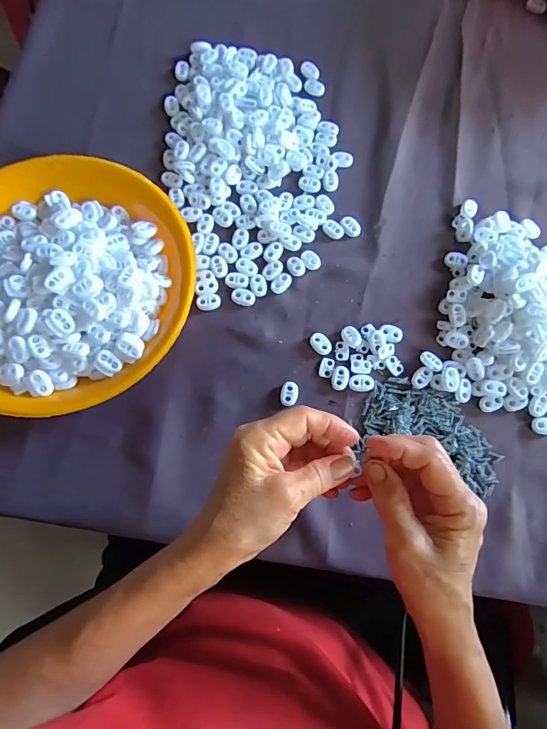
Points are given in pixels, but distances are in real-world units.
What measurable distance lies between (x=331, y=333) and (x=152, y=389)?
0.567 feet

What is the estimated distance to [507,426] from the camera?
1.240ft

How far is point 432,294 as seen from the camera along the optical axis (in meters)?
0.417

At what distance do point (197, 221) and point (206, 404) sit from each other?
0.187 metres

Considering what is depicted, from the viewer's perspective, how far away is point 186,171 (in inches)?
18.24

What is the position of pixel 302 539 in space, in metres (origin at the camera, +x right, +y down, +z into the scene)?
(0.025, 0.149, 0.353)

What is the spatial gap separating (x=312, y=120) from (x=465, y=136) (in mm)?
165

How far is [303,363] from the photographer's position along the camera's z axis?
40.2 centimetres

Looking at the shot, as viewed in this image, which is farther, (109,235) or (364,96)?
(364,96)

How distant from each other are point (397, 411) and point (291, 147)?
0.293 m

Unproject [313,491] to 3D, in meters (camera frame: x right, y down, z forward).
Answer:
(0.025, 0.079, 0.258)

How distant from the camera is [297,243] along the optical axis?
1.437 feet

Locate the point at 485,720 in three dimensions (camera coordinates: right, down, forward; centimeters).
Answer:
(12.7, 21.4, 23.4)

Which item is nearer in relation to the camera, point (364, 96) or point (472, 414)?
point (472, 414)

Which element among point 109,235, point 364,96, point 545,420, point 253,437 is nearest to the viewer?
point 253,437

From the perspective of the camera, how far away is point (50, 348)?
0.379m

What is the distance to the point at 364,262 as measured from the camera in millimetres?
430

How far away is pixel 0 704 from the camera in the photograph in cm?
24.7

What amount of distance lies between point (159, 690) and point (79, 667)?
57mm

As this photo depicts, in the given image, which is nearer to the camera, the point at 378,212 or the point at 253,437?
the point at 253,437

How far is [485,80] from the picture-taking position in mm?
496

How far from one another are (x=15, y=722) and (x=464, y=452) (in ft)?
1.193

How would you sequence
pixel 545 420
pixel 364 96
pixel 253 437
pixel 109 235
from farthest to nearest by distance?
1. pixel 364 96
2. pixel 109 235
3. pixel 545 420
4. pixel 253 437
